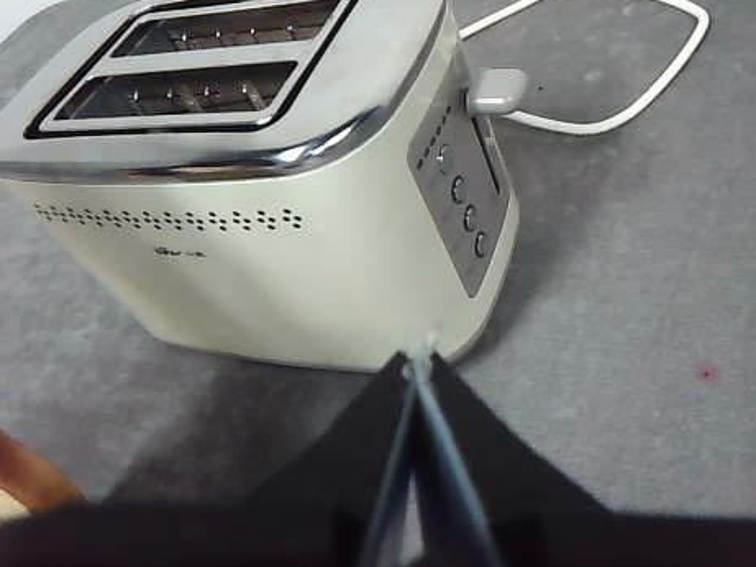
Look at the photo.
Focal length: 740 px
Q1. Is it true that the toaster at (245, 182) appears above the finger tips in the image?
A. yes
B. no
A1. A. yes

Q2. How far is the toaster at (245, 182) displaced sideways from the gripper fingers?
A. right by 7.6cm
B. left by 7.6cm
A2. B. left by 7.6cm

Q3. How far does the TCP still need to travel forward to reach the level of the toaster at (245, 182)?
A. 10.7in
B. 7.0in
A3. B. 7.0in

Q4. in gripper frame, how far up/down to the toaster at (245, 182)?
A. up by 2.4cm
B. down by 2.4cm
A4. B. down by 2.4cm

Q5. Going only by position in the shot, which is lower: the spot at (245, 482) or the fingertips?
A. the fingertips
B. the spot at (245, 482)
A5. B. the spot at (245, 482)

